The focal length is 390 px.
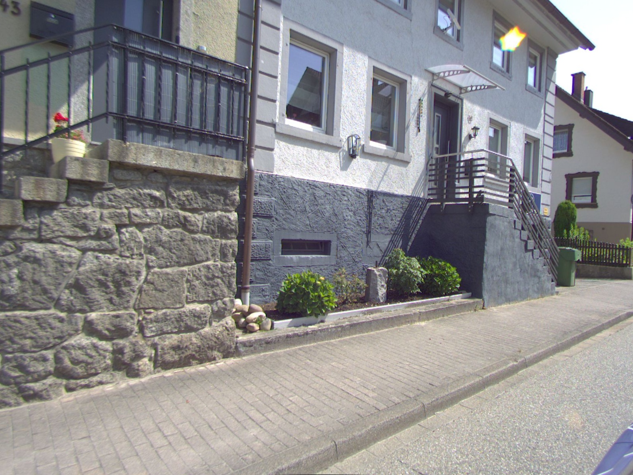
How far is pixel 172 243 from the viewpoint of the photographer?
366 centimetres

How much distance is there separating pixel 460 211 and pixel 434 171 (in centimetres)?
155

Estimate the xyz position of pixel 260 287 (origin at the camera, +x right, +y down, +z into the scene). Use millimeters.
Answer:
(-784, 681, 5614)

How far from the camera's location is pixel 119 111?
3.27 metres

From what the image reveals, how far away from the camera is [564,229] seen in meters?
15.5

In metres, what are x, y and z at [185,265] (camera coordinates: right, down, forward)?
(-1.24, 0.26, 3.77)

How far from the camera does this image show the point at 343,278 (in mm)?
5891

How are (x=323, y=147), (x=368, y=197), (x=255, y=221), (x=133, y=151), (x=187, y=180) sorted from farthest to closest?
(x=368, y=197) > (x=323, y=147) > (x=255, y=221) > (x=187, y=180) > (x=133, y=151)

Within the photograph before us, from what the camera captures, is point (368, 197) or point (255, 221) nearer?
point (255, 221)

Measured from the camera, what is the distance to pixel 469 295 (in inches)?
276

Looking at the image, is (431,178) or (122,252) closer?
(122,252)

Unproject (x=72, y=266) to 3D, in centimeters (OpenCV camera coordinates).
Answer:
(-193, 22, 316)

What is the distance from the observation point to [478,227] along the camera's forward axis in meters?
7.20

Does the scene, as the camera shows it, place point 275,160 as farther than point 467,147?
No

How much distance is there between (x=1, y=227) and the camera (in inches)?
114

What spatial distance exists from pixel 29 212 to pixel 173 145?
120 centimetres

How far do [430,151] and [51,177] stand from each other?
6729 mm

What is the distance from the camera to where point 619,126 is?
18798 mm

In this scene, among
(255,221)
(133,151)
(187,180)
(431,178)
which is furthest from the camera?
(431,178)

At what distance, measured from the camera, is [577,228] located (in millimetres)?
15101

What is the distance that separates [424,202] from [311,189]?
2799 mm

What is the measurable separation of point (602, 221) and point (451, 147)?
13.8 m

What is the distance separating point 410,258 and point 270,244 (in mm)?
2422
